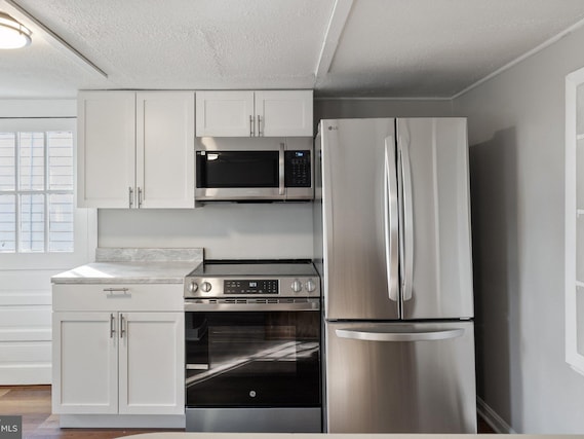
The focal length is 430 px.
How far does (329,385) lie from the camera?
7.32ft

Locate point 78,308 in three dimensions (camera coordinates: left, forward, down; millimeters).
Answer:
(1243, 2456, 520)

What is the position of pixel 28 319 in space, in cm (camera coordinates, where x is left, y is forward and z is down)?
(193, 307, 73)

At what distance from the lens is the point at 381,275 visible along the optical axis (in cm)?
221

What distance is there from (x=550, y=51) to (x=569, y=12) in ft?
1.09

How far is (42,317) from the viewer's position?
10.1 feet

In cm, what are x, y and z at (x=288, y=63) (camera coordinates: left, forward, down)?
(2, 233, -85)

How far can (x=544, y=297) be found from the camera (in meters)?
2.12

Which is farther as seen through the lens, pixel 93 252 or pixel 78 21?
pixel 93 252

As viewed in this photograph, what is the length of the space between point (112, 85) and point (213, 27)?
1.19m

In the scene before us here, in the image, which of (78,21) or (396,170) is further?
(396,170)

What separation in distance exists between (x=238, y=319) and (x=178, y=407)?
0.64 m

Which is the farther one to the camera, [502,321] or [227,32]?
[502,321]

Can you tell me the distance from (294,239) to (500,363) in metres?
1.52

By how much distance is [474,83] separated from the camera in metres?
2.80

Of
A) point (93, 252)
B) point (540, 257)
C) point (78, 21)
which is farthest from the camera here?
point (93, 252)

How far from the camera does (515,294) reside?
2368mm

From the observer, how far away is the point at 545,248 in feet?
6.91

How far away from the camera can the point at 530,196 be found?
222 cm

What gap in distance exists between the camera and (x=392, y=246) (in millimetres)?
2184

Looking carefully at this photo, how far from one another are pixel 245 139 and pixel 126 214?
1.09 metres

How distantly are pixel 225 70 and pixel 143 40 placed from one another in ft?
1.81

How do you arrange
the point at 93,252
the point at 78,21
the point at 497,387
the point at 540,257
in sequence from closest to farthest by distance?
the point at 78,21, the point at 540,257, the point at 497,387, the point at 93,252
